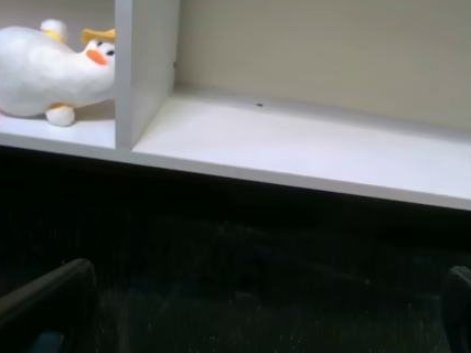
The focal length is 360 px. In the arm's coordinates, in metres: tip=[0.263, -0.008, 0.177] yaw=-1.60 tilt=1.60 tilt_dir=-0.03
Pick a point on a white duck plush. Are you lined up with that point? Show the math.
White duck plush: at (44, 78)
Spot straight below the gripper: below the picture
Error right in the picture ≈ -0.192 m
Error up in the picture ≈ 0.223 m
Picture right, in the arm's axes = (cos(yaw), sin(yaw)) = (cos(-1.60), sin(-1.60)) = (-0.029, -1.000)
Picture up, in the arm's axes = (-sin(yaw), cos(yaw)) = (1.000, -0.029)
Move = error right · picture right + error up · picture up = -0.192 · (-0.029, -1.000) + 0.223 · (1.000, -0.029) = (0.229, 0.186) m
Target = tip + move = (0.263, -0.008) + (0.229, 0.186) = (0.492, 0.178) m
Distance to move = √(0.229² + 0.186²) = 0.295 m
Lined up (within 0.02 m)? 0.295 ≥ 0.02, so no
